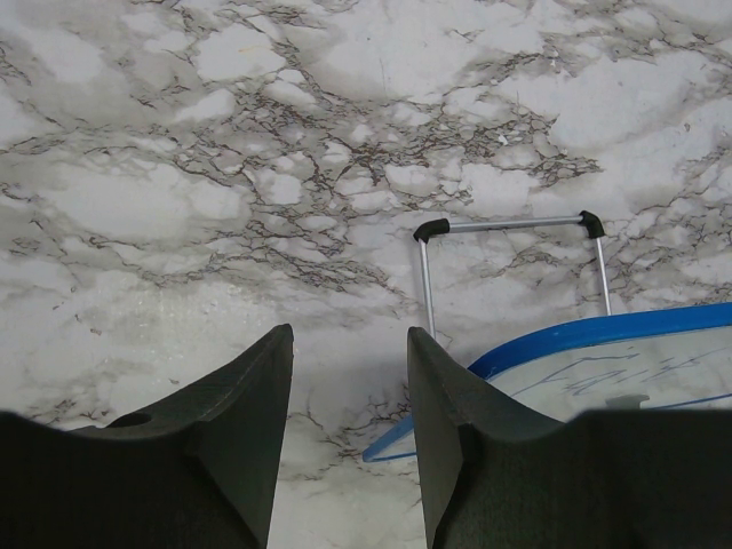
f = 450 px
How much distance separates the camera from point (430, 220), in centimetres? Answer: About 32.0 centimetres.
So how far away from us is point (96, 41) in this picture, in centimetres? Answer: About 28.0 centimetres.
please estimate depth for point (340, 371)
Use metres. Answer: About 0.293 metres.
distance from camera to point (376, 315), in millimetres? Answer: About 303 millimetres.
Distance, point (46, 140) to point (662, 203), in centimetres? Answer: About 45.4 centimetres.
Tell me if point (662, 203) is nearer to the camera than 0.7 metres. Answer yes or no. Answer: Yes.
